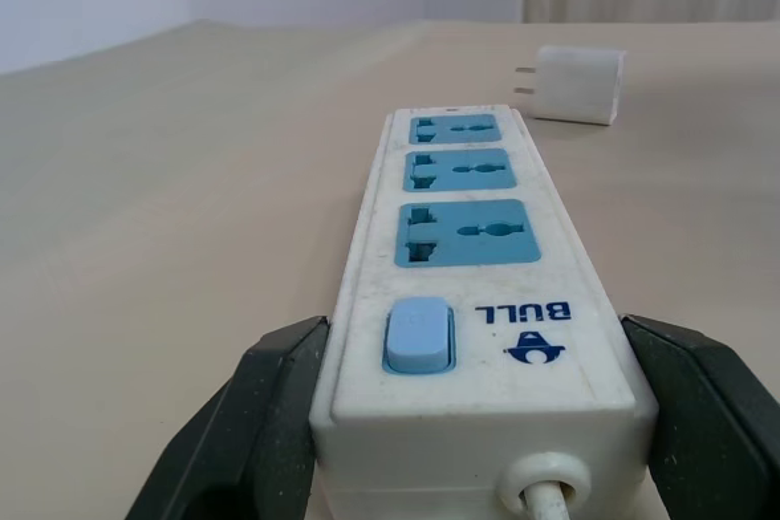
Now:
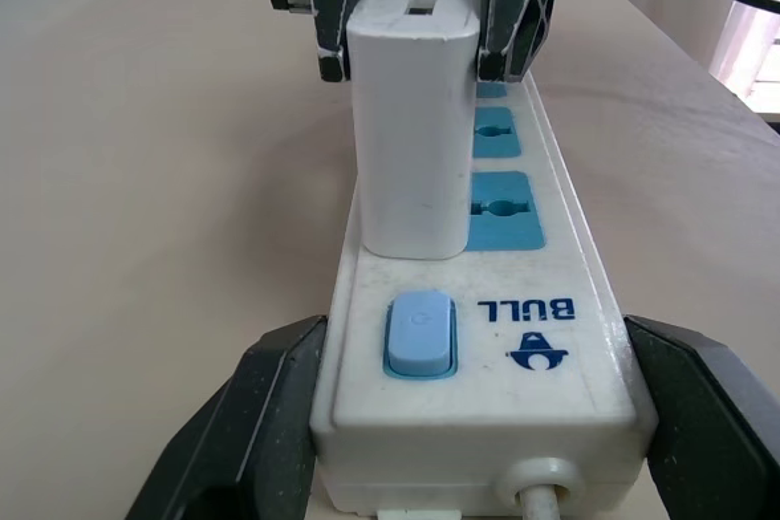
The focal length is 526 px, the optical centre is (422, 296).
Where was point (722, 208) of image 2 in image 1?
out of view
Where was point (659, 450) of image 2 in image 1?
on the gripper
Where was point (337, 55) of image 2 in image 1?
moved
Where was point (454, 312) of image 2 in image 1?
moved
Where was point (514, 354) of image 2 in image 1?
moved
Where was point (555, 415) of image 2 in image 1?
moved
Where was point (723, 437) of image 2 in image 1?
on the gripper
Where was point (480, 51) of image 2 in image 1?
moved
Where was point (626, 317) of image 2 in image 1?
on the gripper
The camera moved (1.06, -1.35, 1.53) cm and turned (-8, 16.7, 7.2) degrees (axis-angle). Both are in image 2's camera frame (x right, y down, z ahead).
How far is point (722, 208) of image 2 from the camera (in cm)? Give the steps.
In image 1: out of view, so can't triangulate
Depth by eye: about 18.9 cm
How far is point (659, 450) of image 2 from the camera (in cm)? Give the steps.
In image 1: it moves with the camera, so can't triangulate
Depth by eye: about 8.4 cm
